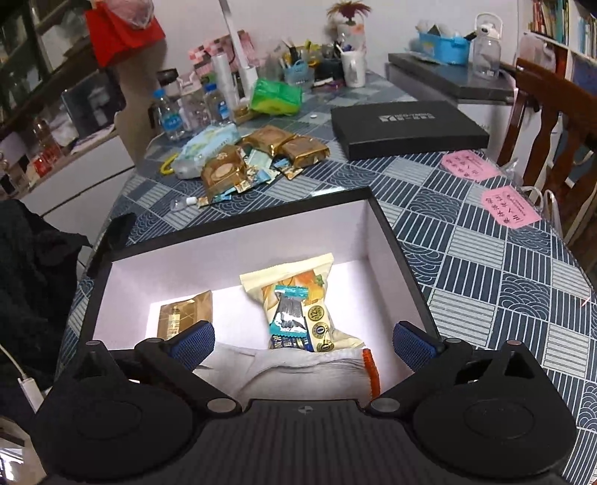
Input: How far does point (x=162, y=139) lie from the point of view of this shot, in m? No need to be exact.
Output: Roughly 0.78 metres
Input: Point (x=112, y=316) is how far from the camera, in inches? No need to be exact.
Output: Roughly 10 inches
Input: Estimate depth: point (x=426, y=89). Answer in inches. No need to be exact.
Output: Roughly 30 inches
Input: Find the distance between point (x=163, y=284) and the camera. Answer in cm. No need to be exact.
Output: Roughly 32 centimetres
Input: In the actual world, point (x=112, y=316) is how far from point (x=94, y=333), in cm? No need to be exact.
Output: Roughly 4 centimetres
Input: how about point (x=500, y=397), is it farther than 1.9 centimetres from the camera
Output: Yes
